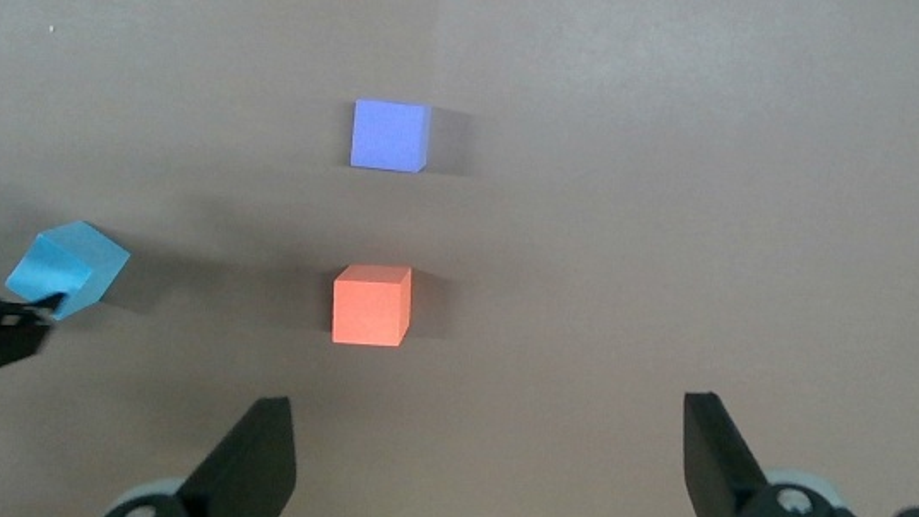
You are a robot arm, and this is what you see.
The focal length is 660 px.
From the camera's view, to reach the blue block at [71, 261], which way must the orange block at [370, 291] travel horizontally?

Left.

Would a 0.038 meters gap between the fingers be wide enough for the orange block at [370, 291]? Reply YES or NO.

NO.

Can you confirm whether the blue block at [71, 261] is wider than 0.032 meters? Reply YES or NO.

YES.

